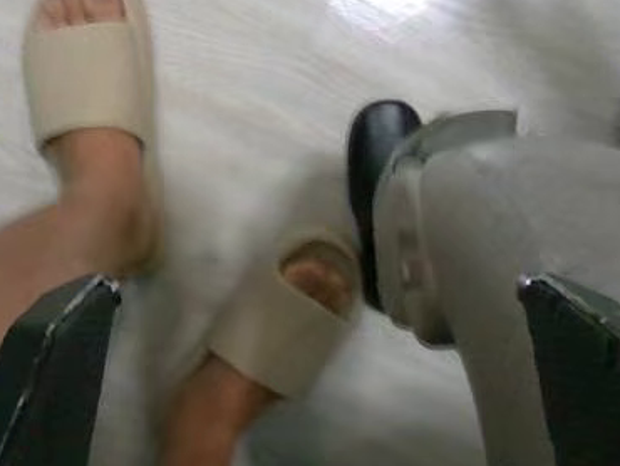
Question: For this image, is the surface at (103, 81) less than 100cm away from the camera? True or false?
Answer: true

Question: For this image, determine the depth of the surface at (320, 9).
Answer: The surface at (320, 9) sits 56.4cm from the camera.

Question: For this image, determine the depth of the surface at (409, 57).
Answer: The estimated depth of the surface at (409, 57) from the camera is 57.4cm.

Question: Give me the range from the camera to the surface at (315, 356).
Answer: Measured from the camera, the surface at (315, 356) is 59.4cm away.

